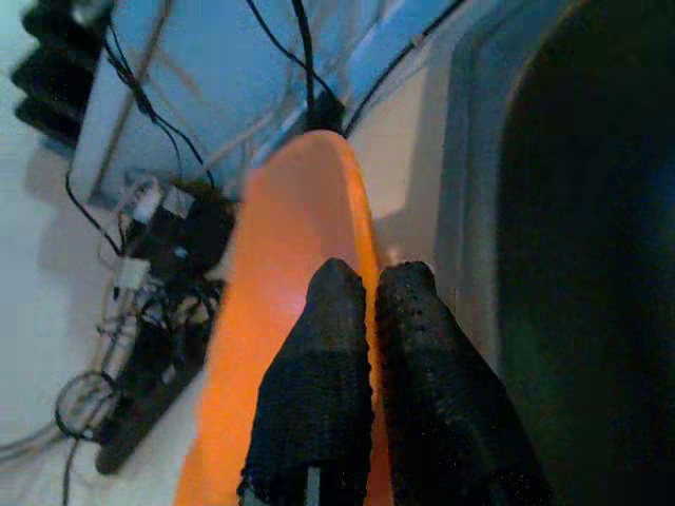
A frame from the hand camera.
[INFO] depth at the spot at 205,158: 58.4 cm
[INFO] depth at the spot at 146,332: 47.0 cm
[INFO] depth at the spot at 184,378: 46.5 cm
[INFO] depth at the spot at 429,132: 30.0 cm
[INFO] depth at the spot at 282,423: 5.9 cm
